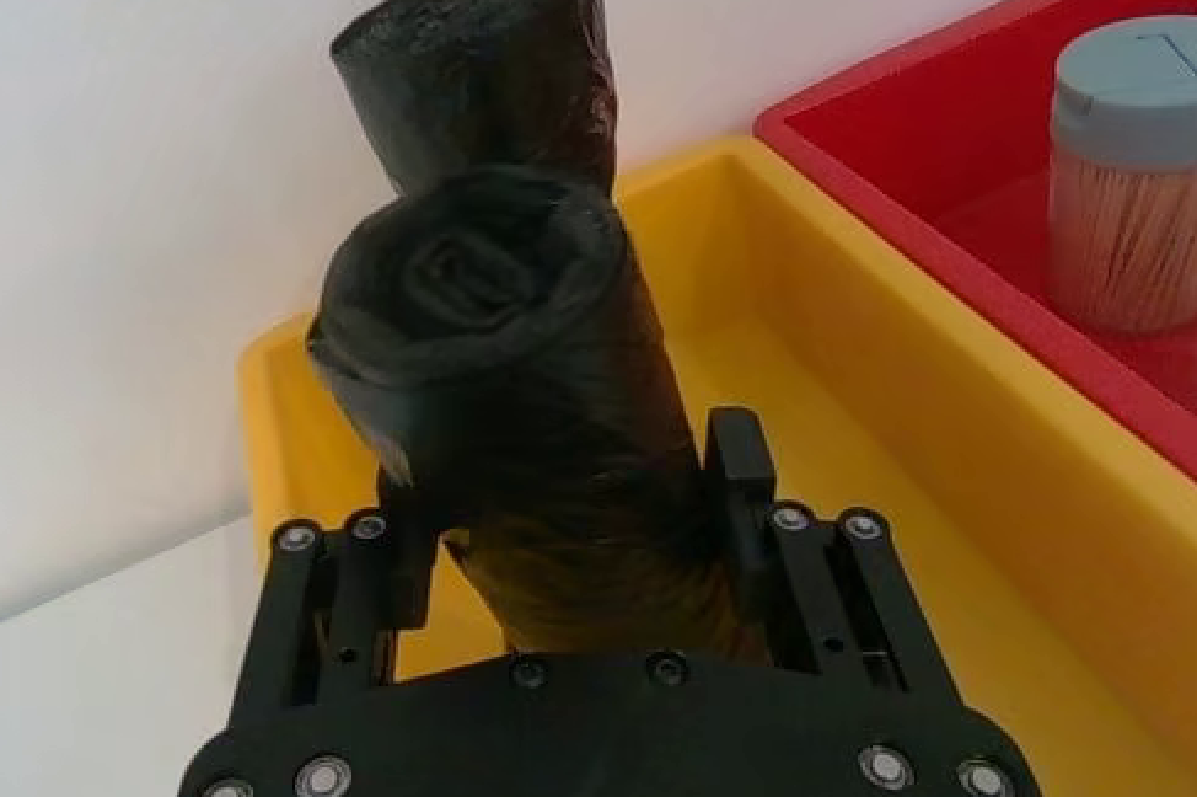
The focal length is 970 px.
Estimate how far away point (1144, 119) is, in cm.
25.0
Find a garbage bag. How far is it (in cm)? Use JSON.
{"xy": [480, 67], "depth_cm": 19.3}
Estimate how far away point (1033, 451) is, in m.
0.21
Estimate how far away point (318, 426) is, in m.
0.31
